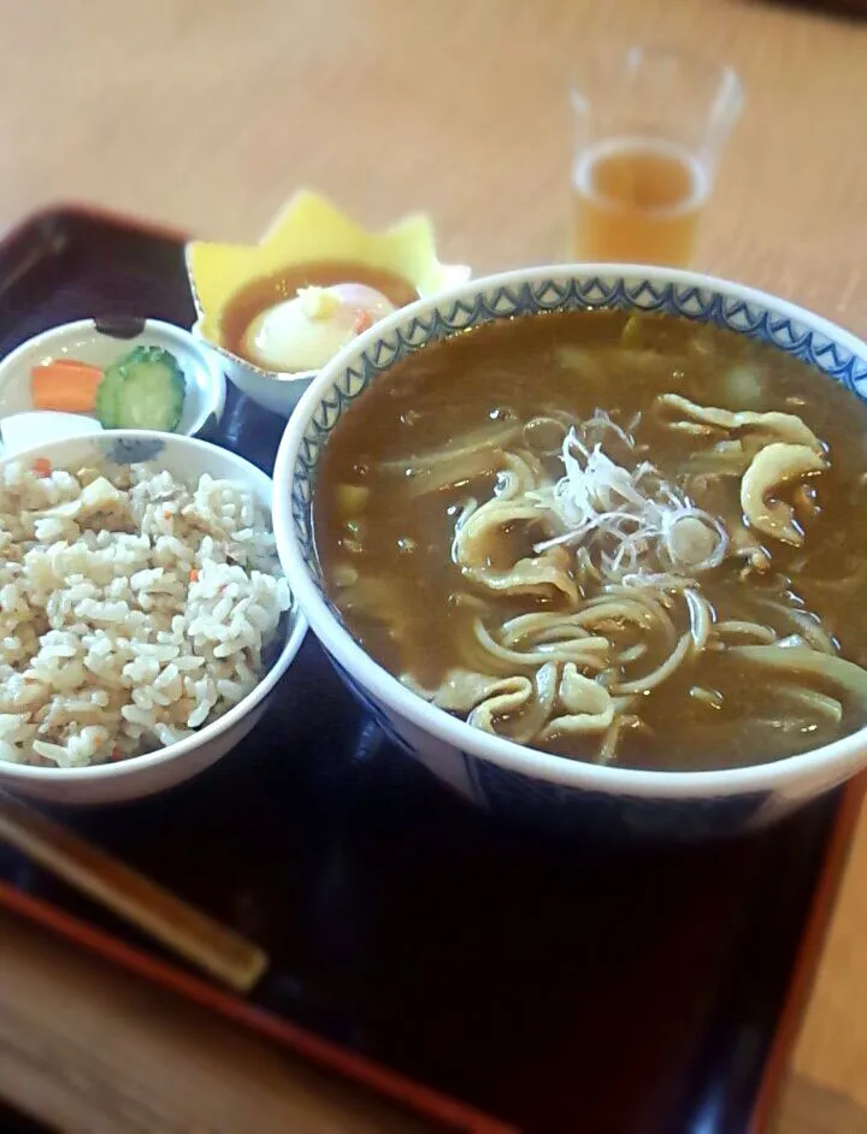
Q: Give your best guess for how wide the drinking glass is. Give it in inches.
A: 2.3 in
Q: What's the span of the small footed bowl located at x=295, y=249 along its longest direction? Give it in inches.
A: 4.0 in
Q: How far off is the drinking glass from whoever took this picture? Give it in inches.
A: 27.8 in
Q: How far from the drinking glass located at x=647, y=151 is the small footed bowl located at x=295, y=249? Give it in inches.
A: 6.3 in
